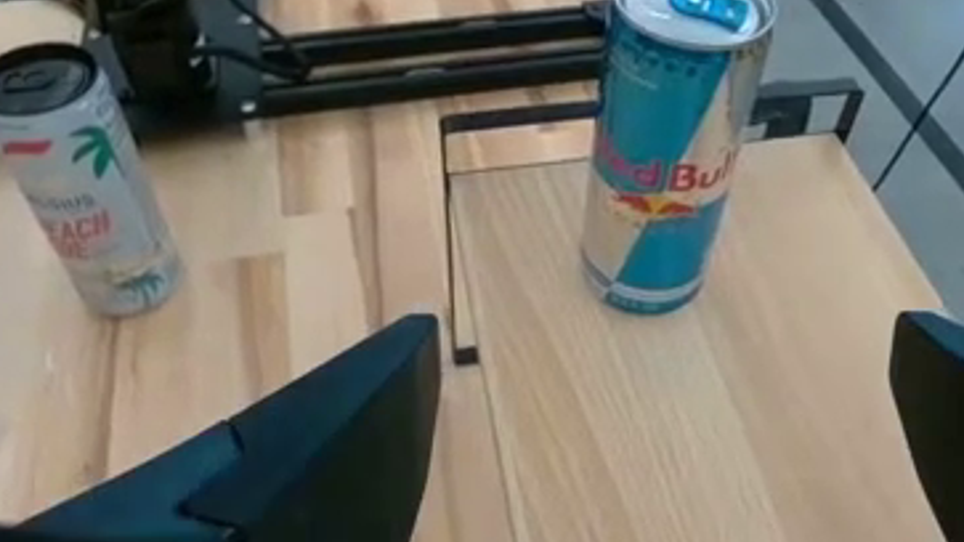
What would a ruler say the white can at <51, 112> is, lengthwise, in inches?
6.1in

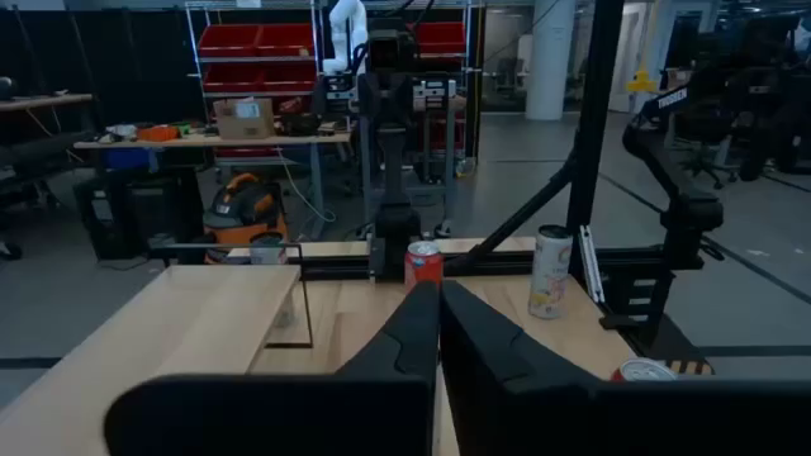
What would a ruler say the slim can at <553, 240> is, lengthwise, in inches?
6.2in

